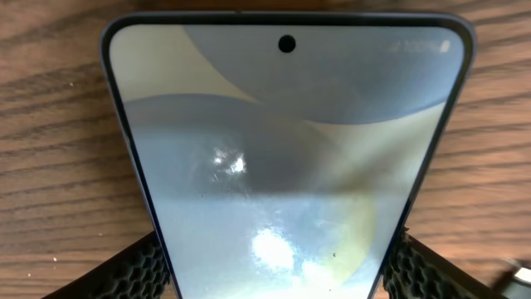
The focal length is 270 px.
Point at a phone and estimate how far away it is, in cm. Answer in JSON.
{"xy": [284, 107], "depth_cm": 6.4}
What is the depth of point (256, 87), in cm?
6.2
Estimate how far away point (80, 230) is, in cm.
10.4
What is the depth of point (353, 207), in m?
0.079
